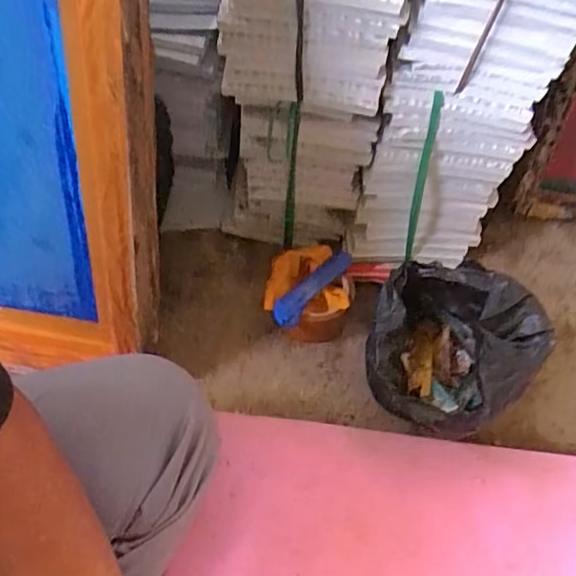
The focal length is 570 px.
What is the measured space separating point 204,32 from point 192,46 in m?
0.024

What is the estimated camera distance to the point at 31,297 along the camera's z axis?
0.597 m

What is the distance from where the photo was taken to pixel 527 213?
0.795 m

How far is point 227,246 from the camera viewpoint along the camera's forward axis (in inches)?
30.09

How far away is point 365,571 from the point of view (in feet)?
1.715

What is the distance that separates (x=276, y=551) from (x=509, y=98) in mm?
494

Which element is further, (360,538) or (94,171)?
(360,538)

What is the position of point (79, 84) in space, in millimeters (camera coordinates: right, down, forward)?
(-160, -154, 460)

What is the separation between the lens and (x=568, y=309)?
0.729m

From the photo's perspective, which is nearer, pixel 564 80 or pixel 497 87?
pixel 497 87

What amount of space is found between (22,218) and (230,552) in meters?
0.375

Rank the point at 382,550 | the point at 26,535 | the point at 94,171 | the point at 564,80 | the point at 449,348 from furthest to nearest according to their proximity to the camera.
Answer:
the point at 564,80
the point at 449,348
the point at 382,550
the point at 94,171
the point at 26,535

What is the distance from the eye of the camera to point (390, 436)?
0.595 m

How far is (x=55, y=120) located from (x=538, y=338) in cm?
46.4

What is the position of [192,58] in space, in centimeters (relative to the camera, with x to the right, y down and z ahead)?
(-10.3, -24.6, 65.3)

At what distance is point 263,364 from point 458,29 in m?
0.383

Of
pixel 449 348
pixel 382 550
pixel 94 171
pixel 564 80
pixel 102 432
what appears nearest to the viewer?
pixel 102 432

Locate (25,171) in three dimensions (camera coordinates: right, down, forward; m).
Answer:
(-0.235, -0.102, 0.529)

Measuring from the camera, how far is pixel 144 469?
1.422 feet

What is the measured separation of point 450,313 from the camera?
1.971 feet

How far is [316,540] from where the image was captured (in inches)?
21.24

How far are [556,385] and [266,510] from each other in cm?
37.4
